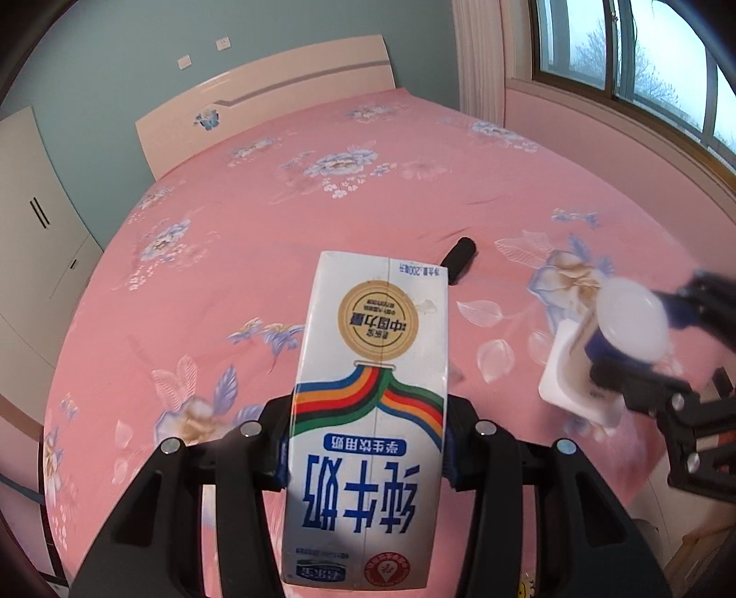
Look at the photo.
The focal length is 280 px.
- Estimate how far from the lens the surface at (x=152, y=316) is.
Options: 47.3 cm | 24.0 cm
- 47.3 cm
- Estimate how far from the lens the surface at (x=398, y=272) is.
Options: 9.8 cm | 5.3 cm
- 9.8 cm
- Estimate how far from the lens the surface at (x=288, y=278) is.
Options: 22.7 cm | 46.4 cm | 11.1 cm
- 46.4 cm
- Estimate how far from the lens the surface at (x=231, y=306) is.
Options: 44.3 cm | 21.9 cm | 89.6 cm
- 44.3 cm
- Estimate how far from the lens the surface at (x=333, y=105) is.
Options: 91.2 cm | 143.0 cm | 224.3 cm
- 143.0 cm
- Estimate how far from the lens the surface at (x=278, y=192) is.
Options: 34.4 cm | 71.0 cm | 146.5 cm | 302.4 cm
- 71.0 cm
